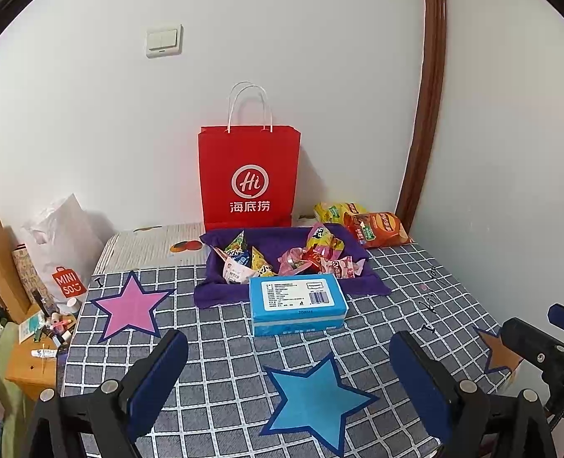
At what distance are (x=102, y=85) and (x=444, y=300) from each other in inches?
38.72

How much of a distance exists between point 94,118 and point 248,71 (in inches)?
16.33

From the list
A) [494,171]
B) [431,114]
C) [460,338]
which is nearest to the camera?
[460,338]

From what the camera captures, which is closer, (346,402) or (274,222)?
(346,402)

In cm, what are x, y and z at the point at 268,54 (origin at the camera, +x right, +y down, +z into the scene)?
(-3.7, -45.3, 54.4)

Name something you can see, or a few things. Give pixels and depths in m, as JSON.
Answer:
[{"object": "purple tray", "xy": [210, 294], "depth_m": 0.439}, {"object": "tabletop", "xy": [218, 370], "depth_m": 0.330}, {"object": "wrapped snacks", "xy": [289, 258], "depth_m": 0.508}]

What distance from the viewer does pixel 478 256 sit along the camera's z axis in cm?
59.5

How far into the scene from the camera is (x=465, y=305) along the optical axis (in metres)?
0.470

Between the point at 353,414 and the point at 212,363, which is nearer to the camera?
the point at 353,414

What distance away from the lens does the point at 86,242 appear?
53.1 centimetres

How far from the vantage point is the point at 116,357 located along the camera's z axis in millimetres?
312

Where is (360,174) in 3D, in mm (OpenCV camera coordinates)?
(253, -185, 799)

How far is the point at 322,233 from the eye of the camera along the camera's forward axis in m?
0.577

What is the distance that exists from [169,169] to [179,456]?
0.632m

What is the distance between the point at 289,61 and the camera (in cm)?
56.8

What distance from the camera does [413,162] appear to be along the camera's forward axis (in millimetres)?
798

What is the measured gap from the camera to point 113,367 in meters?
0.294

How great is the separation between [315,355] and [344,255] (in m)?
0.290
